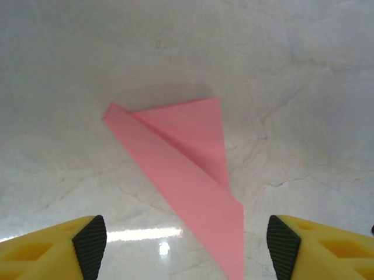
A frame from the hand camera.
**What is the fingertip distance to the plane at pixel (187, 163)?
Options: 0.093 m | 0.149 m**
0.093 m

